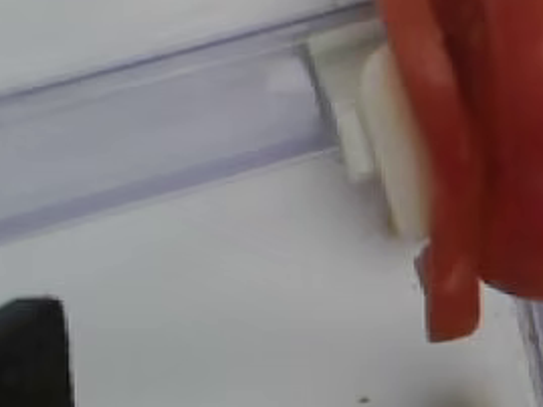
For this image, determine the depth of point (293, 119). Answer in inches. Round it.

9 in

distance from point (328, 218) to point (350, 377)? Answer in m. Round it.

0.05 m

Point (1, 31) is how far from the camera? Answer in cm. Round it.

23 cm

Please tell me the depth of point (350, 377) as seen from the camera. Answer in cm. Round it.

27 cm

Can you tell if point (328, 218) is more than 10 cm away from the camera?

yes

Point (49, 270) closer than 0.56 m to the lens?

yes

